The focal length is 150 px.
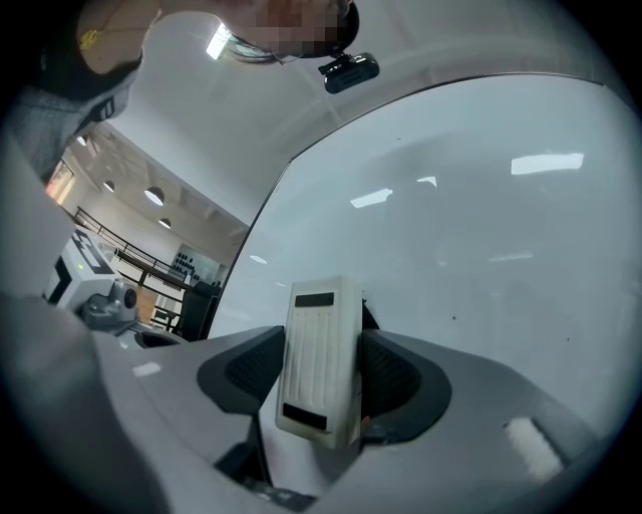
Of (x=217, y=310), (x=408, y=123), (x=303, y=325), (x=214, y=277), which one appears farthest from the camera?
(x=214, y=277)

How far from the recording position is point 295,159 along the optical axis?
0.569m

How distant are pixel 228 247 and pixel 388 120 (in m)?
7.885

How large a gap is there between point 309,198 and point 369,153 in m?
0.150

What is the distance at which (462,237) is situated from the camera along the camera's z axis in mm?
103

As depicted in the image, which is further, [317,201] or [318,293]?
[317,201]

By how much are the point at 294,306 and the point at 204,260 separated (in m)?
9.094

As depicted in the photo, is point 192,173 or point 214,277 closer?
point 192,173

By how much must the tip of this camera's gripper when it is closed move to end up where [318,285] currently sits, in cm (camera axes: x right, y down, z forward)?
(0.5, -3.2, -0.5)

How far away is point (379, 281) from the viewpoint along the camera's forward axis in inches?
5.49

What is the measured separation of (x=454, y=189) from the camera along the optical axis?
122 mm

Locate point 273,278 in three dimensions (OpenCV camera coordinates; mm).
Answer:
(-86, 42, 259)

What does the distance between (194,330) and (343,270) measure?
2134 mm

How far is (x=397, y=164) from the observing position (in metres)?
0.191

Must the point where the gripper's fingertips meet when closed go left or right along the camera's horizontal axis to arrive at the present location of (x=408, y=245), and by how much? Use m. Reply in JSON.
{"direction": "right", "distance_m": 0.091}

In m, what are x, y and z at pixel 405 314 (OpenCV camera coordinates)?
(0.068, 0.049, 0.110)

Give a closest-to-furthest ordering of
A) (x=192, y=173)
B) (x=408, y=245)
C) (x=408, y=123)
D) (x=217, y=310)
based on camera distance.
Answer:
1. (x=408, y=245)
2. (x=408, y=123)
3. (x=217, y=310)
4. (x=192, y=173)

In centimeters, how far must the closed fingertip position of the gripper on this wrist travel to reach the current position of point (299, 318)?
1.6

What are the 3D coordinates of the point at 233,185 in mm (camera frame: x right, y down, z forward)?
(-1507, -1185, 2228)

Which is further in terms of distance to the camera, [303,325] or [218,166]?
[218,166]

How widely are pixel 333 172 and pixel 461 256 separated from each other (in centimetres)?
28.2

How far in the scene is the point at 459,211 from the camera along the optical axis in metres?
0.112

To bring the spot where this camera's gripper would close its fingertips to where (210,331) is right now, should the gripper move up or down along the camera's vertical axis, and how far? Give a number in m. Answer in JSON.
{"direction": "down", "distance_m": 0.153}

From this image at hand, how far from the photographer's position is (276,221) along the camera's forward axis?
36.5 cm

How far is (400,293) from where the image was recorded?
0.122 metres

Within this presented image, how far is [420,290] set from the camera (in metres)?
0.112

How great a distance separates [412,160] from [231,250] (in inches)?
315.11
